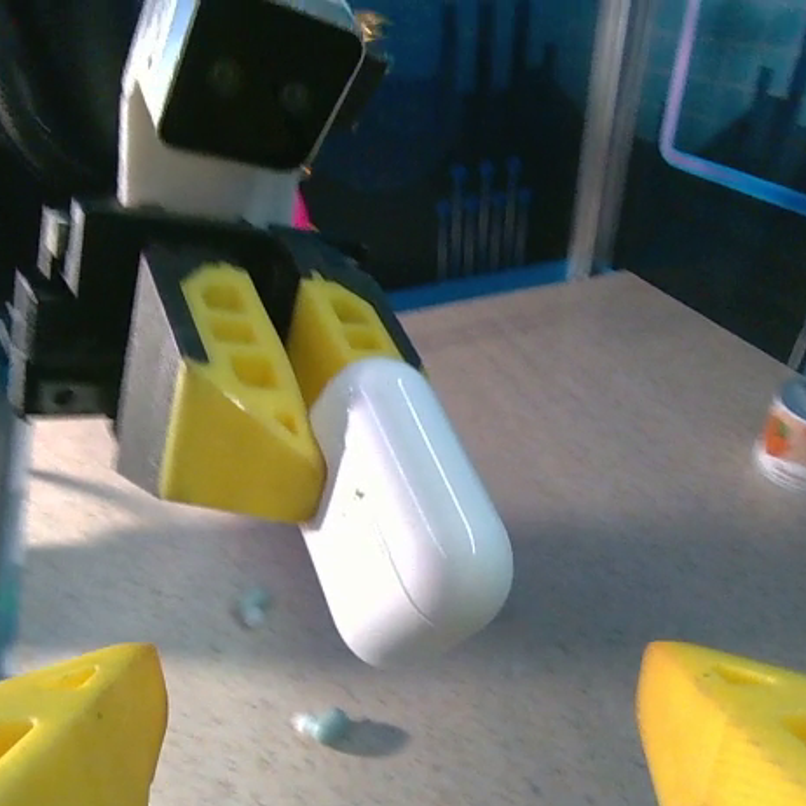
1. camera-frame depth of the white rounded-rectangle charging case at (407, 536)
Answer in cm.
Estimated at 12.0 cm.
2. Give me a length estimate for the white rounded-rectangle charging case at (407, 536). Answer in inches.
Somewhere around 2.2 in.
